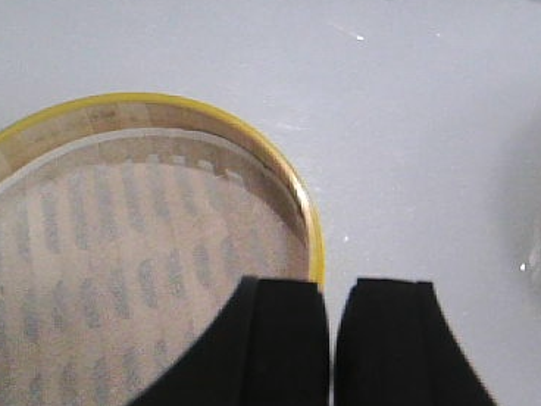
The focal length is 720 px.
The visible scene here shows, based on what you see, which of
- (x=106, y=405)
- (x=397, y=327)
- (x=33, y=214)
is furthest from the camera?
(x=33, y=214)

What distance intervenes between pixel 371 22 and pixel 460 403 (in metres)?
0.480

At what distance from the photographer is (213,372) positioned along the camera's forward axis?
0.087 metres

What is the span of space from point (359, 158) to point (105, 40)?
0.211m

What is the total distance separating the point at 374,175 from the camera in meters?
0.466

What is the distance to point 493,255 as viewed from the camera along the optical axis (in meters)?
0.429

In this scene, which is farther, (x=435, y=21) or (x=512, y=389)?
(x=435, y=21)

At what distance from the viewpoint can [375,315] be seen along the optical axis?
104 mm

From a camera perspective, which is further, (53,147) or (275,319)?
(53,147)

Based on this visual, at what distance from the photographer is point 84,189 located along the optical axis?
447mm

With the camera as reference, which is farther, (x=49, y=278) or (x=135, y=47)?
(x=135, y=47)

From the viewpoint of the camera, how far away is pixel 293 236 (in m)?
0.412

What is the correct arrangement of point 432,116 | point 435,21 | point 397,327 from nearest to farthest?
point 397,327, point 432,116, point 435,21

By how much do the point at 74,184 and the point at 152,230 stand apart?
0.057 metres

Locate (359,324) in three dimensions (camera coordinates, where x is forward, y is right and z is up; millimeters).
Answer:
(102, 13, -17)

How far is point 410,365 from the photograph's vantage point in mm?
92

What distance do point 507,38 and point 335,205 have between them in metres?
0.191

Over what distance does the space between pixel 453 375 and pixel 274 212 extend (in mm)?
334

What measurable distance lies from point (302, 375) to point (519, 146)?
1.365 feet

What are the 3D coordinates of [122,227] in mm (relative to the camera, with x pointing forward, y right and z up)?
(437, -87, -14)

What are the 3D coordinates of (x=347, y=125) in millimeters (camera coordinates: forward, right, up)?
(487, 53, 53)

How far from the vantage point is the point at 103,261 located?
42.7cm

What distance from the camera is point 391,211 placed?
451 mm
